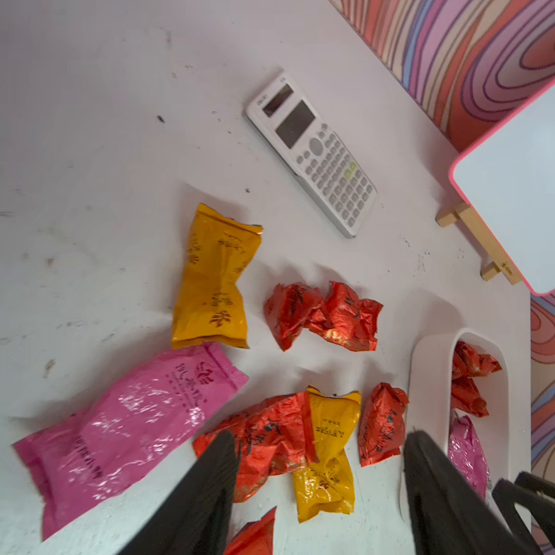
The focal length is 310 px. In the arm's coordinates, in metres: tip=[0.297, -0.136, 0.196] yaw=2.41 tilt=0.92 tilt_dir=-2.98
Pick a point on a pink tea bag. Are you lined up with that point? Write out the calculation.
Pink tea bag: pixel (85, 457)
Going straight down, the gripper lands at: (177, 390)
Error right in the picture ≈ -0.047 m
Error up in the picture ≈ -0.030 m
Picture right, in the arm's axes = (cos(yaw), sin(yaw)) = (cos(2.41), sin(2.41)) = (-0.744, 0.668)
Picture up, in the arm's axes = (-sin(yaw), cos(yaw)) = (-0.668, -0.744)
Move = error right × picture right + error up × picture up = -0.047 × (-0.744, 0.668) + (-0.030) × (-0.668, -0.744) = (0.055, -0.009) m
Goal = tip + move = (0.297, -0.136) + (0.055, -0.009) = (0.352, -0.145) m
Distance to move = √(0.055² + (-0.009)²) = 0.056 m
Lined up (within 0.02 m)? 0.056 ≥ 0.02, so no
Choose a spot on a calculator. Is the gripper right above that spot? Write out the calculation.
Calculator: pixel (286, 118)
Going straight down, the gripper lands at: (177, 390)
Error right in the picture ≈ 0.090 m
Error up in the picture ≈ 0.243 m
Picture right, in the arm's axes = (cos(yaw), sin(yaw)) = (cos(2.41), sin(2.41)) = (-0.744, 0.668)
Picture up, in the arm's axes = (-sin(yaw), cos(yaw)) = (-0.668, -0.744)
Move = error right × picture right + error up × picture up = 0.090 × (-0.744, 0.668) + 0.243 × (-0.668, -0.744) = (-0.229, -0.121) m
Goal = tip + move = (0.297, -0.136) + (-0.229, -0.121) = (0.068, -0.257) m
Distance to move = √((-0.229)² + (-0.121)²) = 0.259 m
Lined up (within 0.02 m)? 0.259 ≥ 0.02, so no
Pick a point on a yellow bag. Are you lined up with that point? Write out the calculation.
Yellow bag: pixel (224, 241)
Going straight down, the gripper lands at: (177, 390)
Error right in the picture ≈ 0.020 m
Error up in the picture ≈ 0.099 m
Picture right, in the arm's axes = (cos(yaw), sin(yaw)) = (cos(2.41), sin(2.41)) = (-0.744, 0.668)
Picture up, in the arm's axes = (-sin(yaw), cos(yaw)) = (-0.668, -0.744)
Move = error right × picture right + error up × picture up = 0.020 × (-0.744, 0.668) + 0.099 × (-0.668, -0.744) = (-0.081, -0.060) m
Goal = tip + move = (0.297, -0.136) + (-0.081, -0.060) = (0.216, -0.196) m
Distance to move = √((-0.081)² + (-0.060)²) = 0.101 m
Lined up (within 0.02 m)? 0.101 ≥ 0.02, so no
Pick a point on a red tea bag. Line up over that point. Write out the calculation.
Red tea bag: pixel (381, 428)
Going straight down, the gripper lands at: (177, 390)
Error right in the picture ≈ 0.206 m
Error up in the picture ≈ -0.054 m
Picture right, in the arm's axes = (cos(yaw), sin(yaw)) = (cos(2.41), sin(2.41)) = (-0.744, 0.668)
Picture up, in the arm's axes = (-sin(yaw), cos(yaw)) = (-0.668, -0.744)
Move = error right × picture right + error up × picture up = 0.206 × (-0.744, 0.668) + (-0.054) × (-0.668, -0.744) = (-0.117, 0.178) m
Goal = tip + move = (0.297, -0.136) + (-0.117, 0.178) = (0.180, 0.042) m
Distance to move = √((-0.117)² + 0.178²) = 0.213 m
Lined up already (within 0.02 m)? 0.213 ≥ 0.02, so no
